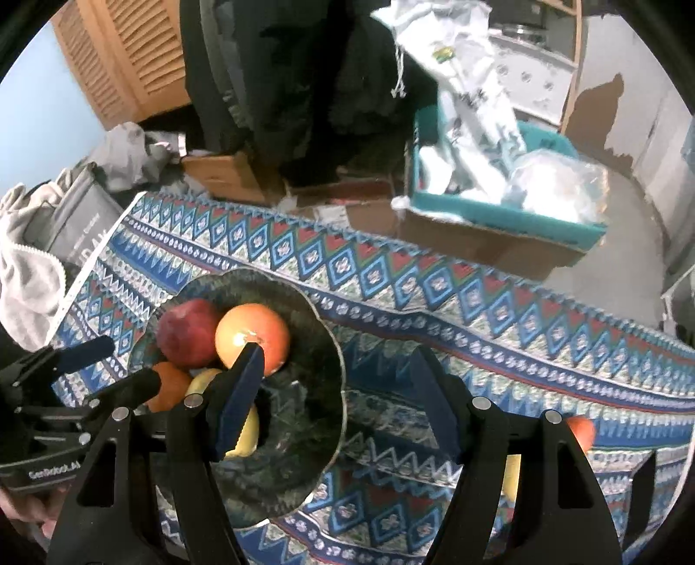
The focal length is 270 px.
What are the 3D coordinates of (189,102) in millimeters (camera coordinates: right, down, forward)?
(-397, -483, 526)

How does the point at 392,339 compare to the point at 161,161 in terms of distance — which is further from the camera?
the point at 161,161

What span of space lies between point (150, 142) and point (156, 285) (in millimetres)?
637

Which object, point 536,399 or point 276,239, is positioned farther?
point 276,239

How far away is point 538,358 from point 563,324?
0.151 ft

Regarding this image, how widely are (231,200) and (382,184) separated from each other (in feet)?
1.731

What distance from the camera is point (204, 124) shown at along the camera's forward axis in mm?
478

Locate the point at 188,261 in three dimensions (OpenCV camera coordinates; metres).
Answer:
(-0.205, -0.027, 0.331)

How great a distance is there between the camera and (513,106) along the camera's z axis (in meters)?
0.393

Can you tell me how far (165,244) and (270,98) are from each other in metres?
0.290

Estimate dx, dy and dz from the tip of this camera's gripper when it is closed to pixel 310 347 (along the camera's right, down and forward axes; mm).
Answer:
(-23, 20, 95)

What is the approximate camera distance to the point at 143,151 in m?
0.574

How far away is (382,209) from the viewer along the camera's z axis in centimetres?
59.8

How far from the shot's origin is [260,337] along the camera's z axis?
209 millimetres

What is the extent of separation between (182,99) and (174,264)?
0.539m

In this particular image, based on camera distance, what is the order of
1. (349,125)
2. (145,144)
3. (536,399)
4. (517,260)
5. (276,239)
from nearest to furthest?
(536,399) → (276,239) → (517,260) → (349,125) → (145,144)

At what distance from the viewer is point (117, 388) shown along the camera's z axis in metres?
0.098

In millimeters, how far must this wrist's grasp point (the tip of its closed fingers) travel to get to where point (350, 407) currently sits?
107

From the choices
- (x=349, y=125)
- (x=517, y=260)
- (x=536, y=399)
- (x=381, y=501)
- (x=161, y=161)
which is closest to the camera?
(x=381, y=501)

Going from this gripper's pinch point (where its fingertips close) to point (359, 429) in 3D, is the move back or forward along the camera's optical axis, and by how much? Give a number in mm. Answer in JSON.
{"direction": "forward", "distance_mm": 63}

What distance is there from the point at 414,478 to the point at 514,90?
67.0 centimetres

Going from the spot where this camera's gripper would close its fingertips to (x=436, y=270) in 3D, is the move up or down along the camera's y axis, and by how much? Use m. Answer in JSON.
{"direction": "up", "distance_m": 0.046}

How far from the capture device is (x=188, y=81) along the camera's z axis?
391 mm

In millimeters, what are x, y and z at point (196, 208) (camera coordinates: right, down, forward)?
(-210, -109, 356)

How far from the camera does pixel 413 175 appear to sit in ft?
1.176

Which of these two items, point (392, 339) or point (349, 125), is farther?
point (349, 125)

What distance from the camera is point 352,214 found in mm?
605
